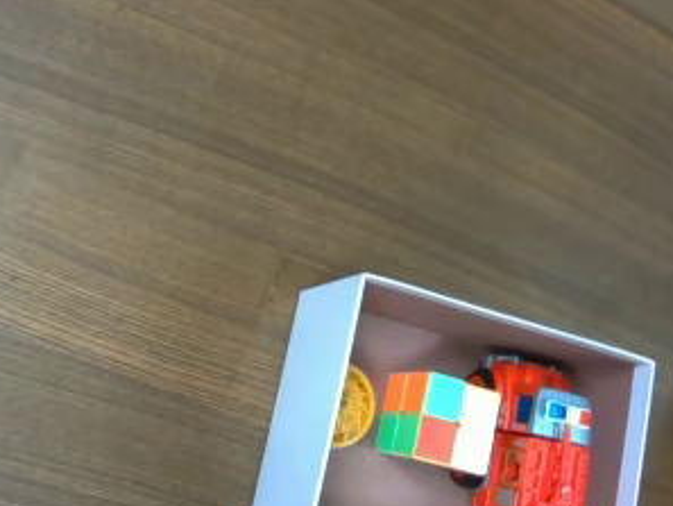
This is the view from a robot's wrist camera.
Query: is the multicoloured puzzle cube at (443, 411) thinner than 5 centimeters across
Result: no
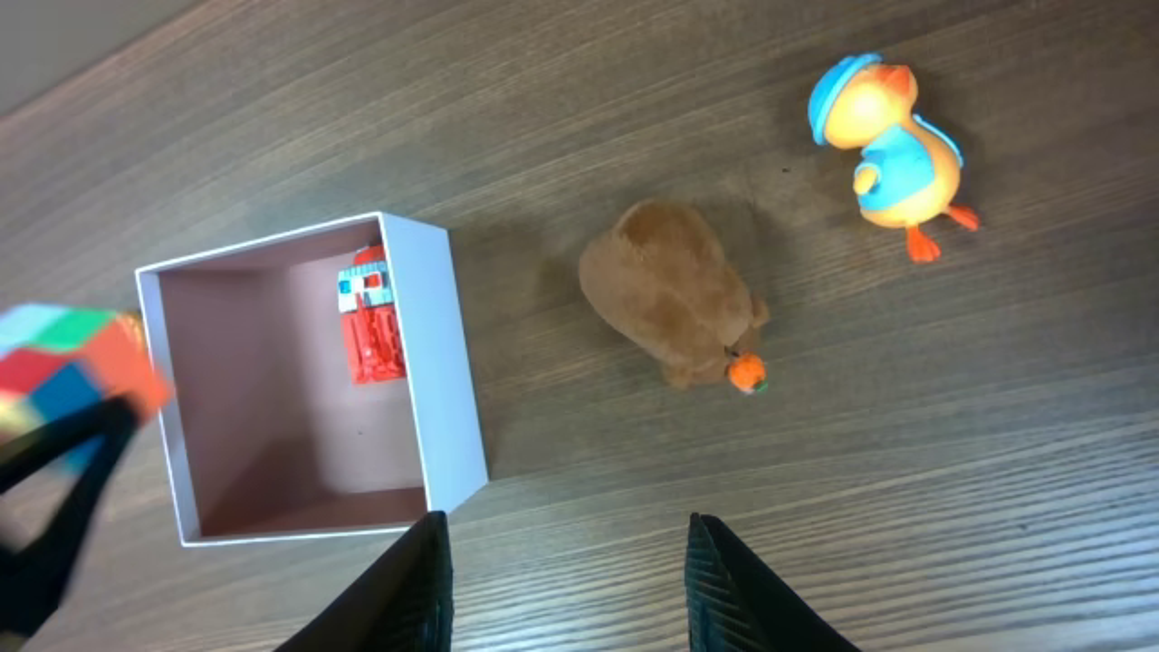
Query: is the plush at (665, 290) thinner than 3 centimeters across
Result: no
